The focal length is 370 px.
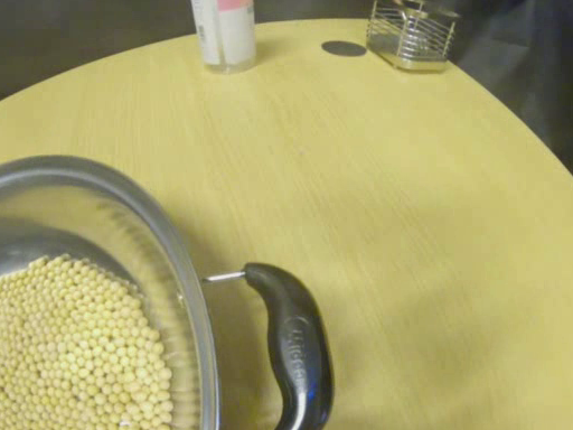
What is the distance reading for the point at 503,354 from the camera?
18.3 cm

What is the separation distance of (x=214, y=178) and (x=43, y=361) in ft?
0.637

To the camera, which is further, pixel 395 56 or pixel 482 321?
pixel 395 56

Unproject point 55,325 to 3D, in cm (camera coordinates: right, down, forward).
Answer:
(-15.8, 7.4, 19.6)

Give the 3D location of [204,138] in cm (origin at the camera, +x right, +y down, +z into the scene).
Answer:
(-7.0, -7.8, 30.3)

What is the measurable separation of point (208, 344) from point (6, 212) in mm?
197

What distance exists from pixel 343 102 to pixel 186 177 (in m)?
0.171

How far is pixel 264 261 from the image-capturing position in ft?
0.738

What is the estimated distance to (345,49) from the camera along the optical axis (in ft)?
1.376

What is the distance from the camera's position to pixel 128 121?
329mm

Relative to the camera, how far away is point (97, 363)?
7.14 inches

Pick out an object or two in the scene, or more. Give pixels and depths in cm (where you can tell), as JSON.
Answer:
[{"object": "steel pot", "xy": [24, 377], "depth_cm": 17.3}, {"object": "small bottle", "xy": [223, 6]}, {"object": "wire holder", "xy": [413, 33]}, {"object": "yellow wooden table", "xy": [449, 255], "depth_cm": 22.8}]

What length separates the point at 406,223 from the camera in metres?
0.245

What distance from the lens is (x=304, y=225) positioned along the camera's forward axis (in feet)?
0.795

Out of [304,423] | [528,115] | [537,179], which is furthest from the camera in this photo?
[528,115]

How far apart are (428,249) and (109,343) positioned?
0.221m

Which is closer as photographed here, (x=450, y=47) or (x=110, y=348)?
(x=110, y=348)

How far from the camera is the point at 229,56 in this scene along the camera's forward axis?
35.9cm
